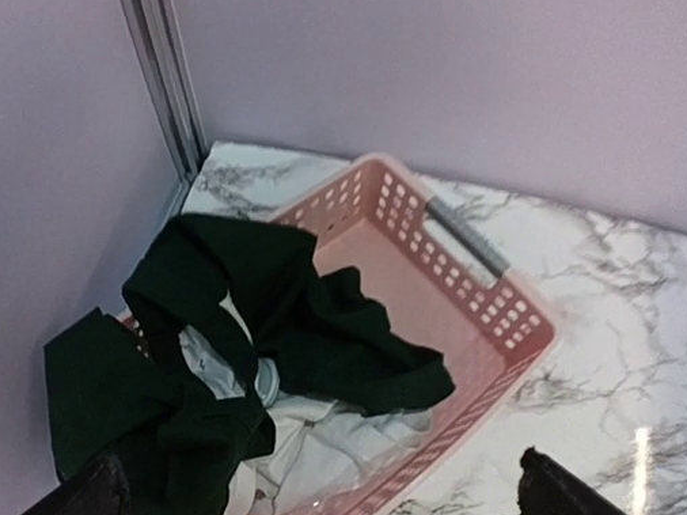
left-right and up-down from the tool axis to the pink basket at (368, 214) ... right by 4.2 centimeters / down by 6.1 centimeters
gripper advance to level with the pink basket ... 33.2 centimeters
